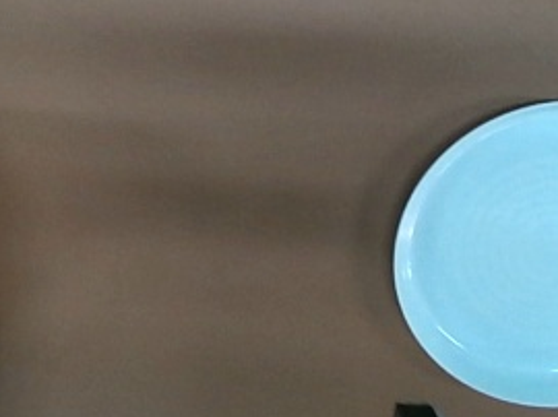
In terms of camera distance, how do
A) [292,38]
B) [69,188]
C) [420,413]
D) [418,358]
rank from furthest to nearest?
1. [418,358]
2. [69,188]
3. [292,38]
4. [420,413]

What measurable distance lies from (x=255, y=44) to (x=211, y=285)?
0.151m

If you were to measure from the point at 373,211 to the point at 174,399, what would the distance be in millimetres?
178

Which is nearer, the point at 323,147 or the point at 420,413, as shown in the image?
the point at 420,413

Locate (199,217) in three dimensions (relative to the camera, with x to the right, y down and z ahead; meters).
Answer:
(-0.048, 0.005, 0.481)

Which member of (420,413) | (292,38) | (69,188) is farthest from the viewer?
(69,188)

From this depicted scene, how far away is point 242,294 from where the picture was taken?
0.497 meters

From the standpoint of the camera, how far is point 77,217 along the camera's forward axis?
48.3 cm

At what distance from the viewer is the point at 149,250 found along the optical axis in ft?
1.605

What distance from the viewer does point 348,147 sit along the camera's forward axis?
1.522 ft

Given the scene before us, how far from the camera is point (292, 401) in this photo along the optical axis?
52.1cm

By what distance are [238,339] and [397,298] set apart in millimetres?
101

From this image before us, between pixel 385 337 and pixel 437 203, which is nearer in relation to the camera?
pixel 437 203

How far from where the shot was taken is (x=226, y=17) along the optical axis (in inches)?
17.32

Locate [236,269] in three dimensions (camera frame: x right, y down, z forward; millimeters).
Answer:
(-27, 36, 492)

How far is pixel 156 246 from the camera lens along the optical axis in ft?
1.602

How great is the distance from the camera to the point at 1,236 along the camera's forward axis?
1.604ft

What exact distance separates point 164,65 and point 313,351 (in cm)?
20.0

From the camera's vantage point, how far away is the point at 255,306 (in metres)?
0.500

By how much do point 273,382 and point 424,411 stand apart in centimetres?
38.0

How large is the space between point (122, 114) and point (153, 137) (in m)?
0.022

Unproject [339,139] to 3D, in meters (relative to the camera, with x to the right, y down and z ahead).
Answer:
(0.034, -0.040, 0.462)
